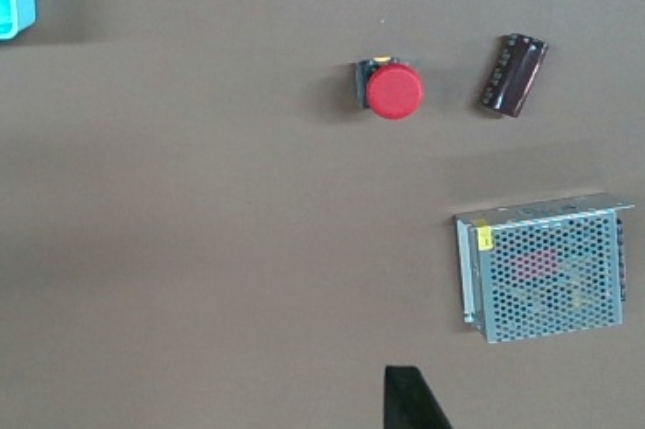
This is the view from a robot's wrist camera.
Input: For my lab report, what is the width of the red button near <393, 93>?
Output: 39 mm
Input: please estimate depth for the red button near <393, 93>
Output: 471 mm
